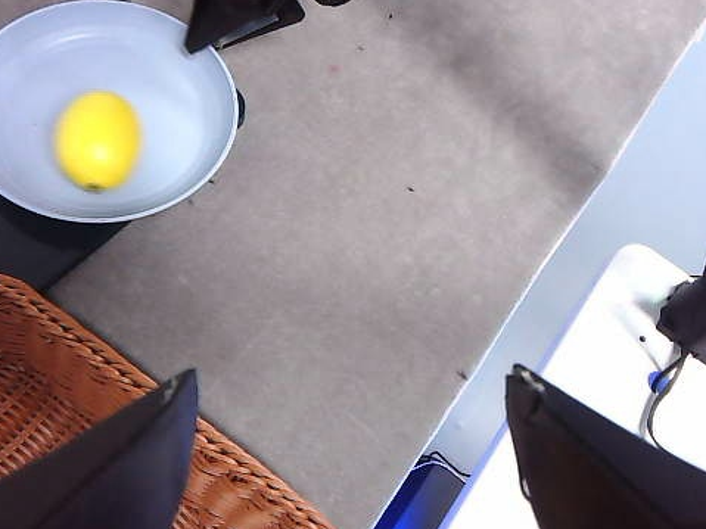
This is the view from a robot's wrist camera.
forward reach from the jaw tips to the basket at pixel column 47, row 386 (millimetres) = 270
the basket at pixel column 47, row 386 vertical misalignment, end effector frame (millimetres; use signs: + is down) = 165
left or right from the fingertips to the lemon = left
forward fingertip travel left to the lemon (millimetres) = 373
